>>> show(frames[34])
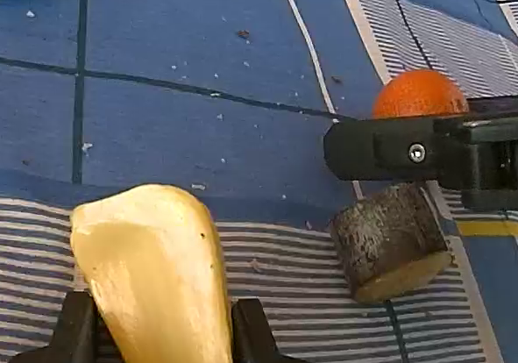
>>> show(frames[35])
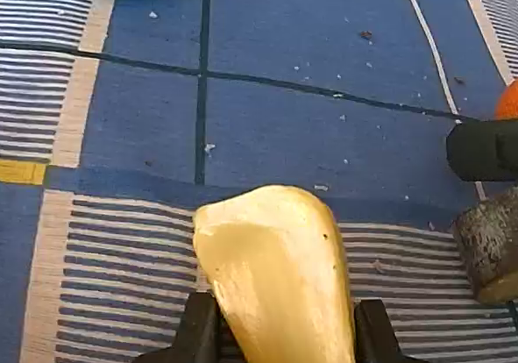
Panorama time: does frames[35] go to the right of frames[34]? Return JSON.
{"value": "no"}
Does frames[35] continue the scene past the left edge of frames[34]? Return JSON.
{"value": "yes"}
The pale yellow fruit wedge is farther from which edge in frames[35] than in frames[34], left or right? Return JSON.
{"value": "left"}
